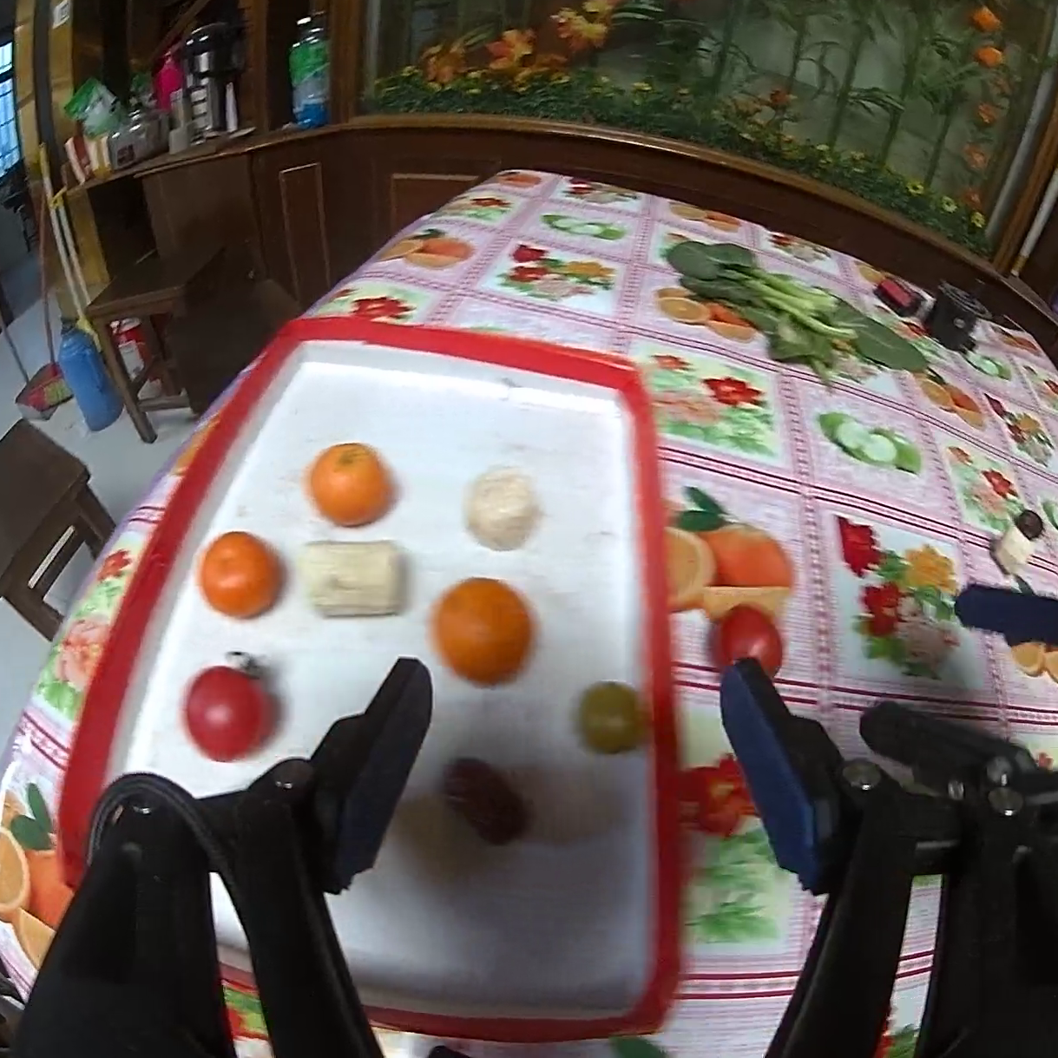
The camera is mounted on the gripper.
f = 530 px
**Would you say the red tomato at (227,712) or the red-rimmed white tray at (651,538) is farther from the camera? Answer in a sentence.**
Of the red tomato at (227,712) and the red-rimmed white tray at (651,538), the more remote from the camera is the red-rimmed white tray.

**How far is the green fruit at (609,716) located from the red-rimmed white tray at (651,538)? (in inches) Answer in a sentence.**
The vector from the green fruit at (609,716) to the red-rimmed white tray at (651,538) has a length of 3.1 inches.

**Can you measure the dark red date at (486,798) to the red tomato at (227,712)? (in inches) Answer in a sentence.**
The segment joining the dark red date at (486,798) and the red tomato at (227,712) has a length of 3.4 inches.

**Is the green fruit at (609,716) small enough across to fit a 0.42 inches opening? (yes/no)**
no

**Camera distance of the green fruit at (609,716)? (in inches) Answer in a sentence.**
The distance between the camera and the green fruit at (609,716) comes out to 6.7 inches.

